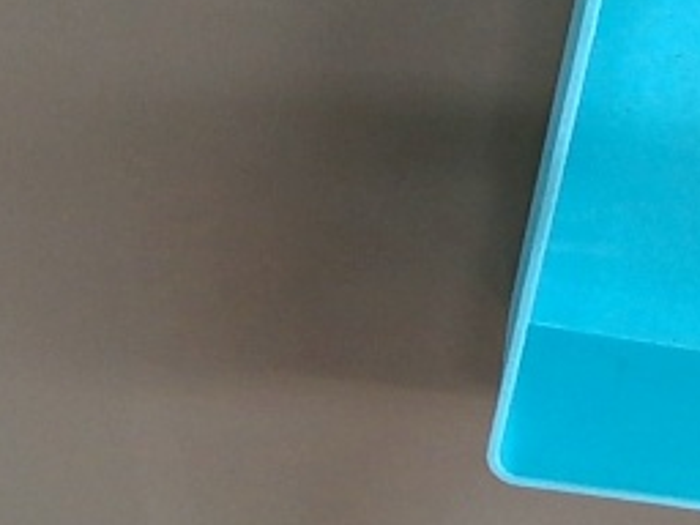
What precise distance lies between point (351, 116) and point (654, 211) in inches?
5.43

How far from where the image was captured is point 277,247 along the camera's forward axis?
0.487 metres

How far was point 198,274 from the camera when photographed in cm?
50.0

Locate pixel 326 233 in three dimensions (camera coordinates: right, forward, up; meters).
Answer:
(-0.010, 0.480, 0.013)

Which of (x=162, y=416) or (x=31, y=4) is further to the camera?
(x=162, y=416)

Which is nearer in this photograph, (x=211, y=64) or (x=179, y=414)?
(x=211, y=64)

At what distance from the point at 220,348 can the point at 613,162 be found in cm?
20.8

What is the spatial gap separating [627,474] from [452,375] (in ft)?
0.388

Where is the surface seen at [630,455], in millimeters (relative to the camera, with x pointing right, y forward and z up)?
(114, 424, -78)

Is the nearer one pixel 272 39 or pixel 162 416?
pixel 272 39

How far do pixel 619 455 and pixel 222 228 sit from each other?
20.1cm

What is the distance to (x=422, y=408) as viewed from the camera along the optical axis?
524 millimetres

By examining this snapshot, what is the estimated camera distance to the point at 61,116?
0.466 metres

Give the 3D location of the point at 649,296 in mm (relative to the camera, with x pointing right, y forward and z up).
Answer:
(137, 475, -15)

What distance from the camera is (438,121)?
1.463 ft

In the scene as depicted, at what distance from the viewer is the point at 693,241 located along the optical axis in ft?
1.506

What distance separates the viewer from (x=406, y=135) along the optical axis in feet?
1.479

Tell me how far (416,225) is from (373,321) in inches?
2.21

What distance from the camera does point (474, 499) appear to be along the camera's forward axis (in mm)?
551

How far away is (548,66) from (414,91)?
5.6 centimetres

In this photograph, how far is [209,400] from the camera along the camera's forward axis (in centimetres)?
53.8
